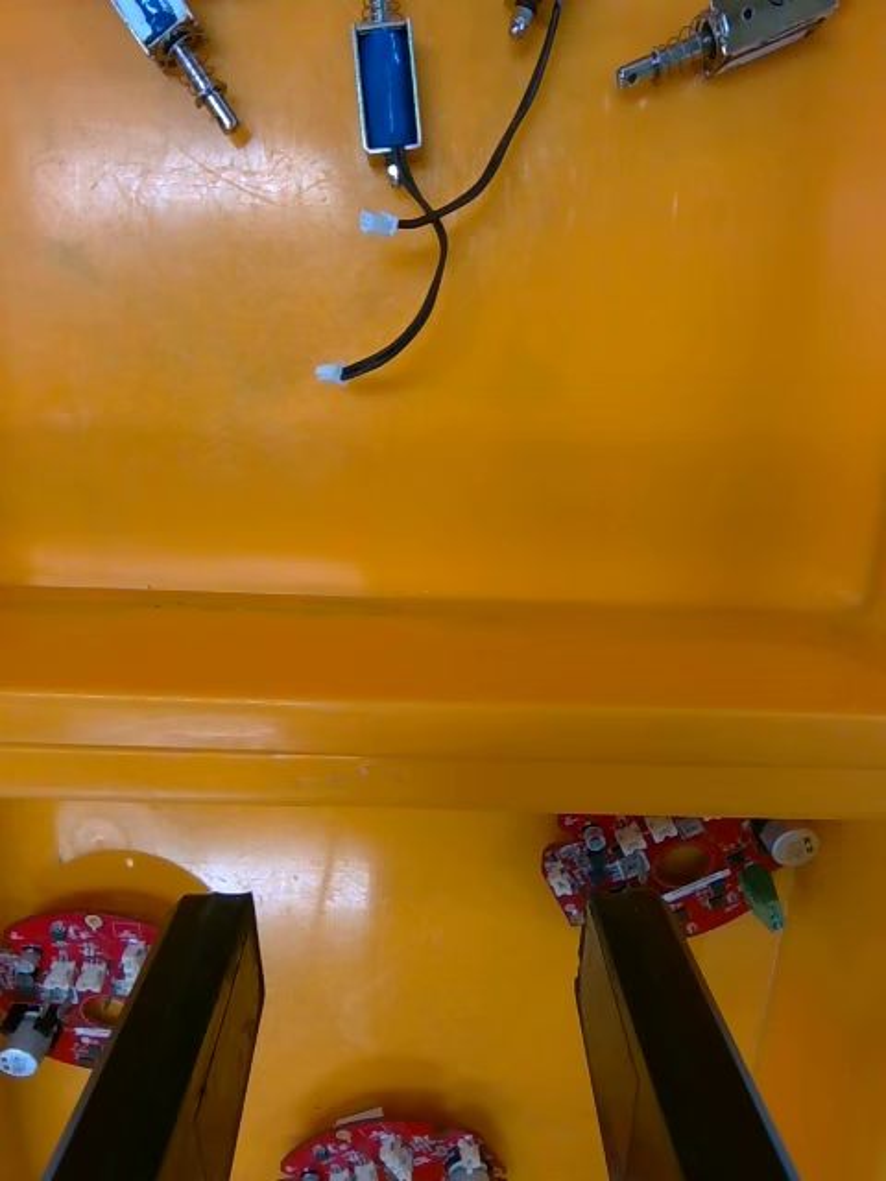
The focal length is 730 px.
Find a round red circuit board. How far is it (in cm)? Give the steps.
Pixel: (351, 1150)
Edge pixels: (296, 1149), (488, 1149)
Apparent size = 488 − 296 = 192 px
True size ≈ 7.6 cm
Distance = focal length × true size ÷ apparent size = 730 × 7.6 ÷ 192 = 28.9 cm
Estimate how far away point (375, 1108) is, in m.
0.294
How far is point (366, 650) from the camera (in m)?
0.200
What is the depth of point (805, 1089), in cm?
25.7
